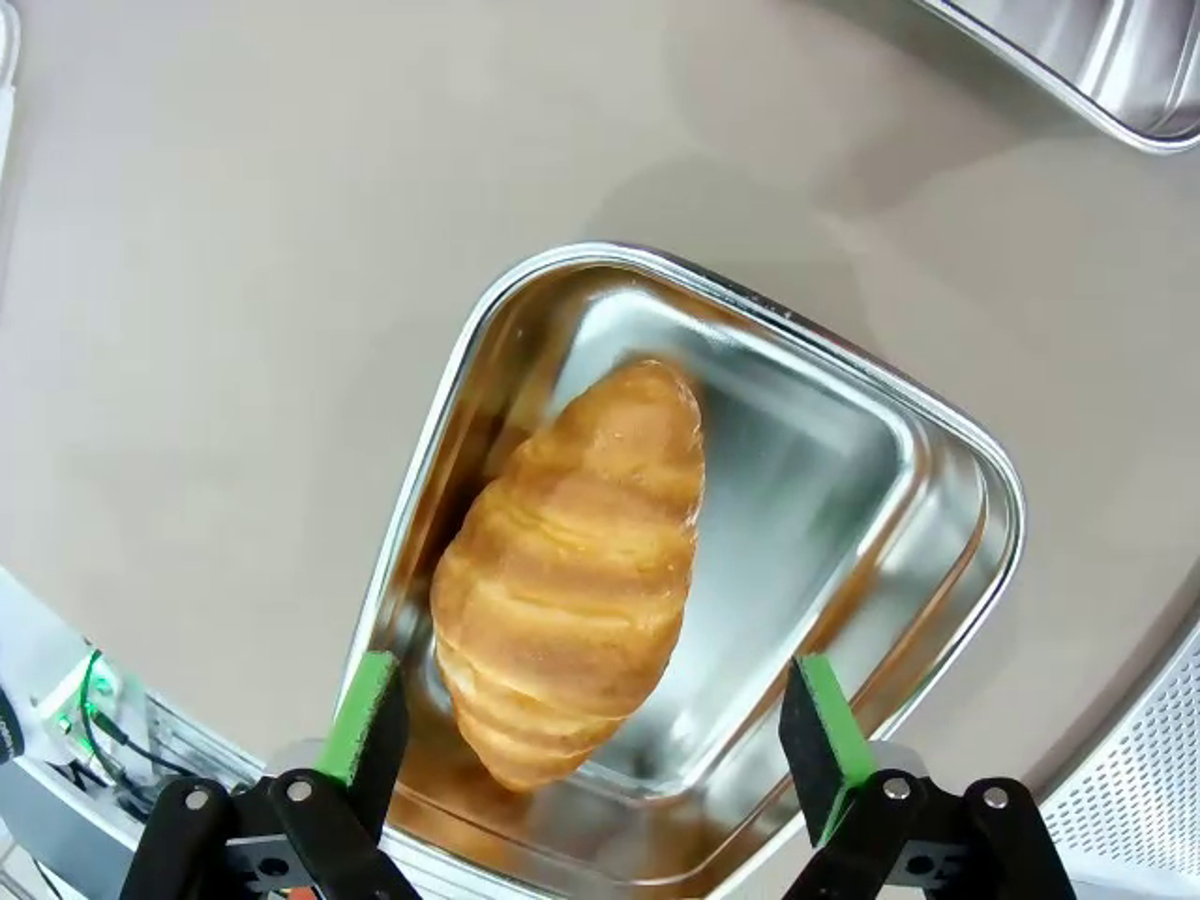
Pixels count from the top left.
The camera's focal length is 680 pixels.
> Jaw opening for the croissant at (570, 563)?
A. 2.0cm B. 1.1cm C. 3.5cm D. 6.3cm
D. 6.3cm
